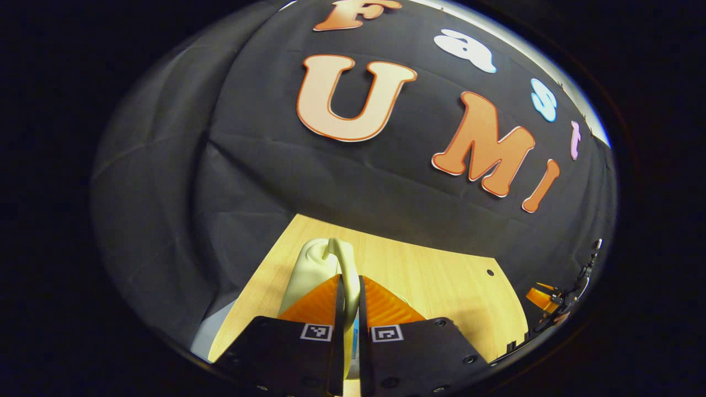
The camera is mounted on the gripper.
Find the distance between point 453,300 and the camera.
475 millimetres
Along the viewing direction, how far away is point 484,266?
691 millimetres
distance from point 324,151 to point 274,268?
439 millimetres
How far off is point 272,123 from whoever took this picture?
489 millimetres
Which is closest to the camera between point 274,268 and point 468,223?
Point 274,268
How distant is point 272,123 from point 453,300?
946 millimetres
